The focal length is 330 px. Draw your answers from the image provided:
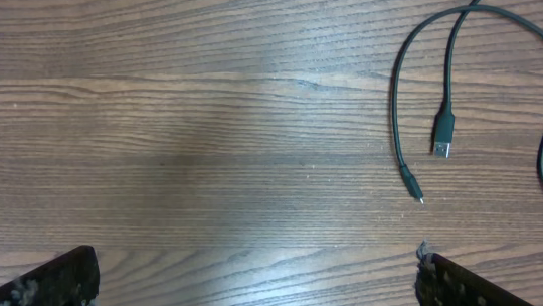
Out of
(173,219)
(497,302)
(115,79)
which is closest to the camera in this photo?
(497,302)

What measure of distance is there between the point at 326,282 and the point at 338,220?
0.207 feet

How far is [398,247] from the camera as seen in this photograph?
0.32 m

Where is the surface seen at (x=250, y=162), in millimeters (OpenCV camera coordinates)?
(-19, 9, 301)

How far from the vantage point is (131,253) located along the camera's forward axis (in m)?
0.31

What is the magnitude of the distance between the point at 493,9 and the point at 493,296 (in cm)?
30.3

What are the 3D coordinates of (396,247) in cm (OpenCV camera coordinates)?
(12.0, 9.0, 31.7)

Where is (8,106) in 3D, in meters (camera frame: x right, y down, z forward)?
(-0.238, -0.042, 0.286)

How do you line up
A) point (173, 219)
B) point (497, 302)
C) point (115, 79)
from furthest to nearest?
1. point (173, 219)
2. point (115, 79)
3. point (497, 302)

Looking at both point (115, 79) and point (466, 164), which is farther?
point (466, 164)

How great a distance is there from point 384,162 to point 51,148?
307 millimetres

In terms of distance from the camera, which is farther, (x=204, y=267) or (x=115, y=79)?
(x=204, y=267)

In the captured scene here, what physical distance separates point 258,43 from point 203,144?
102mm

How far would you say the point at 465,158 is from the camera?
306 mm

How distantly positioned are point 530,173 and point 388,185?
0.13 metres

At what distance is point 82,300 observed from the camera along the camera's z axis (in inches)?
3.39

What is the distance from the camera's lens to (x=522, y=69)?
0.30m

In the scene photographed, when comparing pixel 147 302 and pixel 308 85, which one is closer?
pixel 308 85

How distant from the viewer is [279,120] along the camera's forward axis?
0.30 metres

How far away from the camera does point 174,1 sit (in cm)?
27.8

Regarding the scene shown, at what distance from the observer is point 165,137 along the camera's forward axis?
0.29 metres

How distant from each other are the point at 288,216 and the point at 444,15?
0.23 m

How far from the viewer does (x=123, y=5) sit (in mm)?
277
